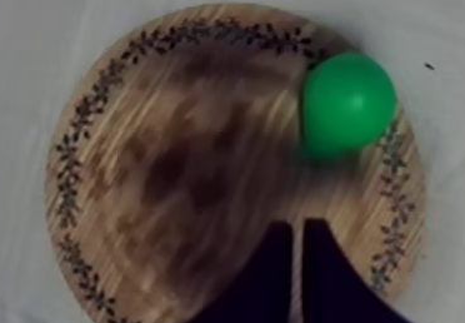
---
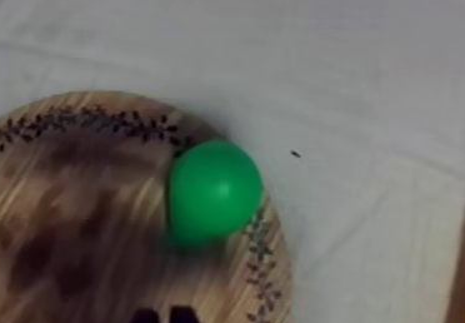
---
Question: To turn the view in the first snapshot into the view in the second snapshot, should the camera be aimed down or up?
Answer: up

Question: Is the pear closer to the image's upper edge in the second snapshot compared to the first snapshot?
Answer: no

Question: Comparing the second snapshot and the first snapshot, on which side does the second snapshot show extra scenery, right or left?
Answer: right

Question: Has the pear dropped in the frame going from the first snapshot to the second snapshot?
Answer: yes

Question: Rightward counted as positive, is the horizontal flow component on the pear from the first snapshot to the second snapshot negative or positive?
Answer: negative

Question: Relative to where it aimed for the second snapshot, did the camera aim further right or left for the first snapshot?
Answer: left

